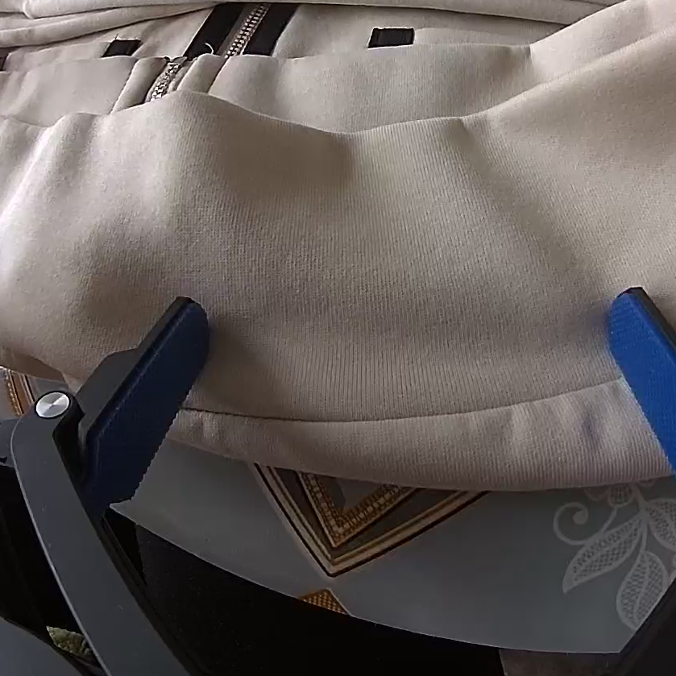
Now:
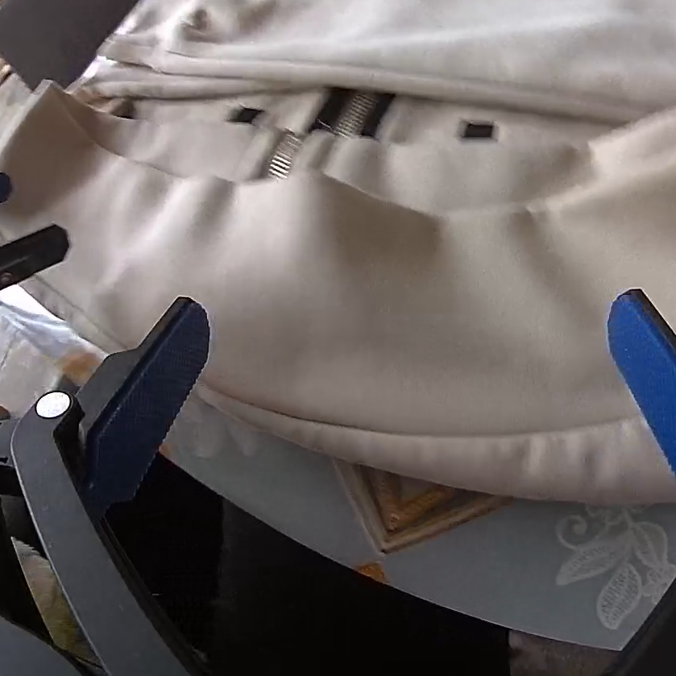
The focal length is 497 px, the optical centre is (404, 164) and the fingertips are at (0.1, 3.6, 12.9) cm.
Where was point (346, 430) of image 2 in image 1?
[264, 423]
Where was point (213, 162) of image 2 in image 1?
[83, 101]
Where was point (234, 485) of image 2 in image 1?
[142, 505]
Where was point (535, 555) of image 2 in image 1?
[530, 557]
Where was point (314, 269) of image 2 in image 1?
[197, 213]
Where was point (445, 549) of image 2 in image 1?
[413, 562]
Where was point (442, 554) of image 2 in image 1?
[410, 570]
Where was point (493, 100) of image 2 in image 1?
[409, 2]
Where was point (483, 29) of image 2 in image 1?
out of view
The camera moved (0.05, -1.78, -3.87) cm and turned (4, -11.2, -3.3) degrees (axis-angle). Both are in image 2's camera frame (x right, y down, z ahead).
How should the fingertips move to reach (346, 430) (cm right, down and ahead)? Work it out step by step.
Match in image 1: (264, 423)
Lens distortion: too large to triangulate
Depth ≈ 13.5 cm
Right of the camera ≈ -1.8 cm
Down from the camera ≈ 8.1 cm
Offset = (right, down, depth) - fingertips = (-1.8, 8.1, 13.5) - (0.1, 3.6, 12.9) = (-1.9, 4.5, 0.6) cm
Between the fingers? no
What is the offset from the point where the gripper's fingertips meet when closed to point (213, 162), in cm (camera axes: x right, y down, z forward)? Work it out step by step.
Match in image 1: (83, 101)
Lens distortion: too large to triangulate
Depth ≈ 23.5 cm
Right of the camera ≈ -9.5 cm
Down from the camera ≈ -0.1 cm
Offset = (right, down, depth) - fingertips = (-9.5, -0.1, 23.5) - (0.1, 3.6, 12.9) = (-9.6, -3.7, 10.6) cm
Between the fingers? no
